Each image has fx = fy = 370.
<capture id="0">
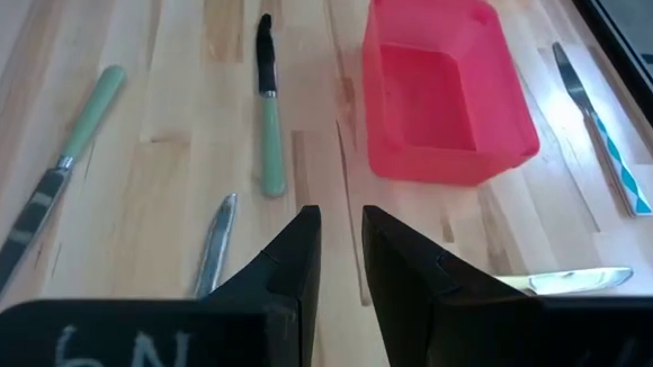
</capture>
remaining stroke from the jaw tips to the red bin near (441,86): 296mm
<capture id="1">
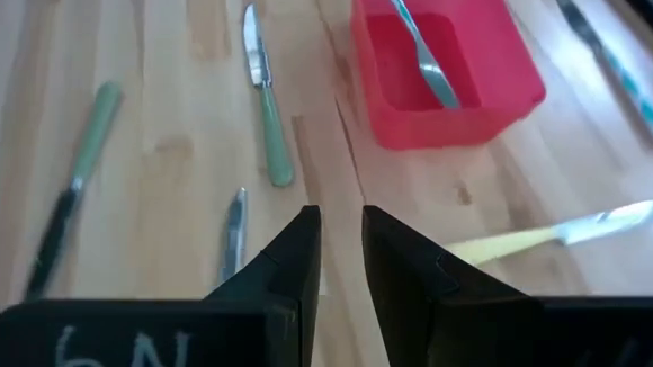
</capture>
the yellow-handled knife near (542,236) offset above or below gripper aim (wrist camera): down by 95mm
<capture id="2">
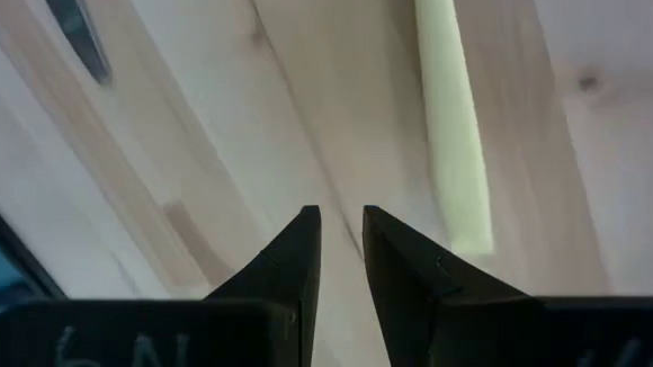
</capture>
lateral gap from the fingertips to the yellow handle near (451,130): right by 43mm
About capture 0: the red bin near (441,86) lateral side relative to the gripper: right
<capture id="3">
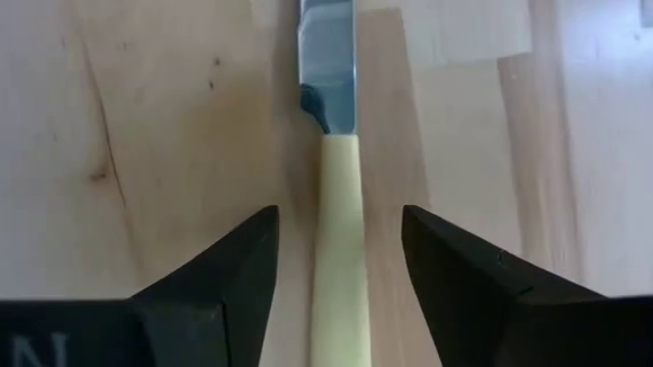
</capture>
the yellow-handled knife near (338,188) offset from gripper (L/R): left by 4mm
